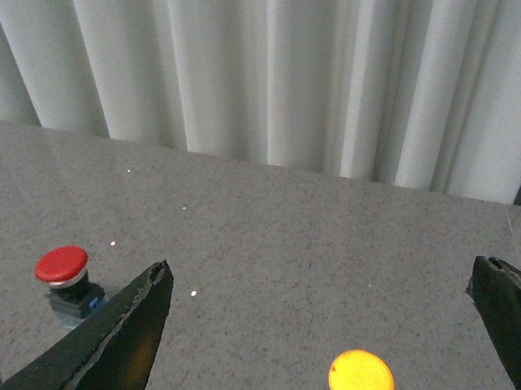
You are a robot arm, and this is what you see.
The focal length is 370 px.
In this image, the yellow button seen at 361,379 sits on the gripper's right.
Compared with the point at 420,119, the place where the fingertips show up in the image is lower.
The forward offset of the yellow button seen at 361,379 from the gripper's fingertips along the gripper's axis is 57 millimetres.
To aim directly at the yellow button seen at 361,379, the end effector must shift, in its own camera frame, down.
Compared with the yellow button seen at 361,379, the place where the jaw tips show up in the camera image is higher.
